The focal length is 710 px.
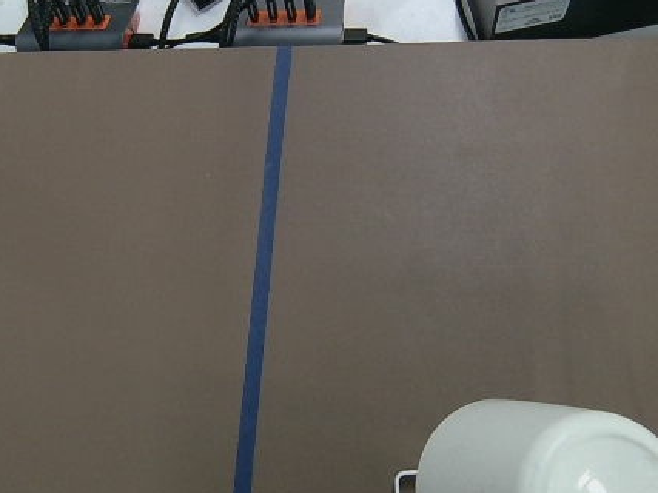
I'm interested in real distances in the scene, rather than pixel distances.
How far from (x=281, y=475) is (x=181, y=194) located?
17.9 cm

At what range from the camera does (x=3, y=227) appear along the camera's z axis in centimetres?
44.4

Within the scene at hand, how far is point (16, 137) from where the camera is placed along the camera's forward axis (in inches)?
18.24

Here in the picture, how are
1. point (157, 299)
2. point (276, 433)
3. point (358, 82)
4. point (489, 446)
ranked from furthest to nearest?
point (358, 82)
point (157, 299)
point (276, 433)
point (489, 446)

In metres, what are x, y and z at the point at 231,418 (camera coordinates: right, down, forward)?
(-0.054, 0.096, 0.395)

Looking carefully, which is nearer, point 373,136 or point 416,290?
point 416,290

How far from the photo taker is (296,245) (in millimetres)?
423

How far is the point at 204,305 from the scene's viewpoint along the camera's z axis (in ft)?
1.367

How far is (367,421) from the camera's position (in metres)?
0.388

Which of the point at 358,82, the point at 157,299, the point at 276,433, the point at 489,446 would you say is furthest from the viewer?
the point at 358,82

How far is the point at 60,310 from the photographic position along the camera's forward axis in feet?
1.391

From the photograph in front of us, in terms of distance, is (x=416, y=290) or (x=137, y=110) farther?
(x=137, y=110)

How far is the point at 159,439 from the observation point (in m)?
0.394

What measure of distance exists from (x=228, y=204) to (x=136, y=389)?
123mm

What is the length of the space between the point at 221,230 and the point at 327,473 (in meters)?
0.155

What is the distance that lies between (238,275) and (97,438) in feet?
0.403

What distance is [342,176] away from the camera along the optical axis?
0.434 metres

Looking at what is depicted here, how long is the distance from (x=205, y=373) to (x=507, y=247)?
0.187 m

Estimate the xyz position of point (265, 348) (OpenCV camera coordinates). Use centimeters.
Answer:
(-3.6, 5.9, 40.6)

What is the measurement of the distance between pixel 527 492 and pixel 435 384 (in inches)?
6.78

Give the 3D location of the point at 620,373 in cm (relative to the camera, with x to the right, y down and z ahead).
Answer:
(15.4, 6.8, 38.5)

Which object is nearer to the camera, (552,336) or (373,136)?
(552,336)

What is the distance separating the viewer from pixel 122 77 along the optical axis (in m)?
0.470
